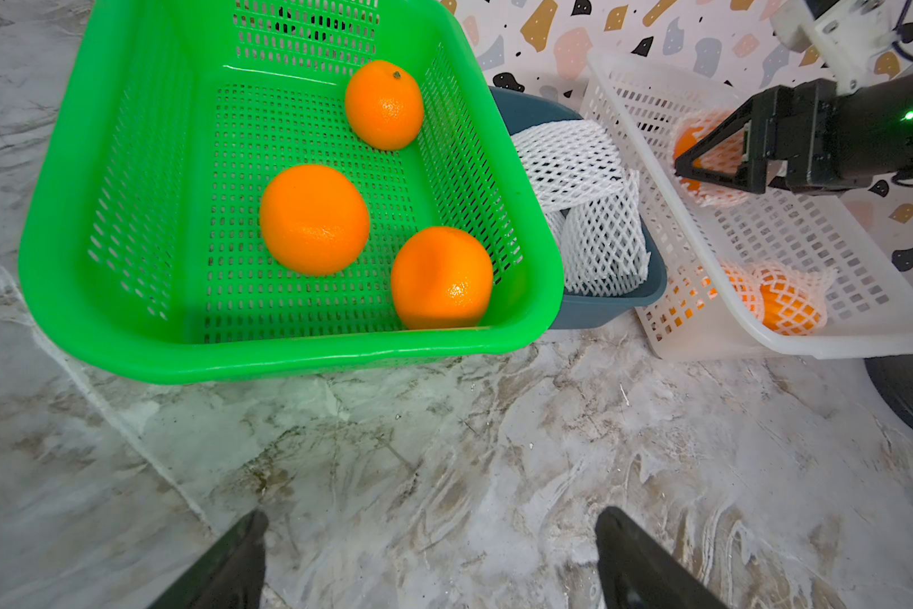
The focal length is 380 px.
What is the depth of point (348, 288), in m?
0.29
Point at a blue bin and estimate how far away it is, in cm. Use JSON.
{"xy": [523, 110], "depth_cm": 39.4}
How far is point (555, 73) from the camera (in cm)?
52.1
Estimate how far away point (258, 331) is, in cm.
25.8
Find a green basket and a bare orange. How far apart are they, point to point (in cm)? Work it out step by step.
Green basket: at (223, 51), depth ≈ 34.6 cm
Bare orange: at (385, 105), depth ≈ 33.5 cm
Difference in the image plane ≈ 15.8 cm
Depth difference = 34.6 - 33.5 = 1.1 cm
Straight-line distance = sqrt(difference in the image plane^2 + depth difference^2) = sqrt(15.8^2 + 1.1^2) = 15.8 cm
